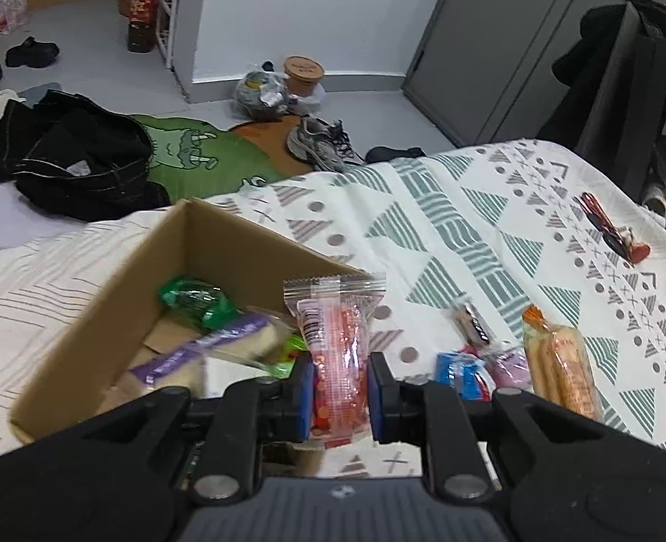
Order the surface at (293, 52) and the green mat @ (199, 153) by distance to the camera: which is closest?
The green mat @ (199, 153).
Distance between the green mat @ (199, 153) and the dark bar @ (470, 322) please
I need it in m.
About 0.963 meters.
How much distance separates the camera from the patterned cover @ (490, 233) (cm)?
About 49.7 centimeters.
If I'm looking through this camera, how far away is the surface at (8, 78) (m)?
About 1.114 meters.
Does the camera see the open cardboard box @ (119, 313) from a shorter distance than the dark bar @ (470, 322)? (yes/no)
Yes.
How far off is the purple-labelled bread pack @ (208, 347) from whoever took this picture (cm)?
About 27.3 centimeters.
